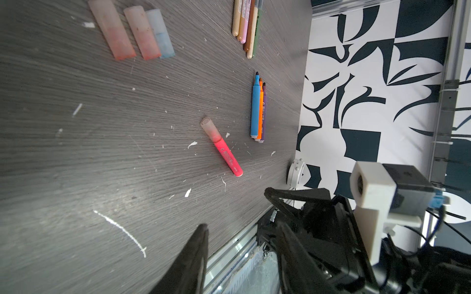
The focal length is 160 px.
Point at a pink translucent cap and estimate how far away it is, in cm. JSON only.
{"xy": [208, 126], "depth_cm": 22.6}
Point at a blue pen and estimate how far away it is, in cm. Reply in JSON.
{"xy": [255, 90], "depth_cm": 32.8}
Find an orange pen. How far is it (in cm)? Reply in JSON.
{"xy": [260, 111], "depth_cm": 34.4}
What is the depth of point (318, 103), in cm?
74.1
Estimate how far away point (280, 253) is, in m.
0.086
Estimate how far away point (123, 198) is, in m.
0.153
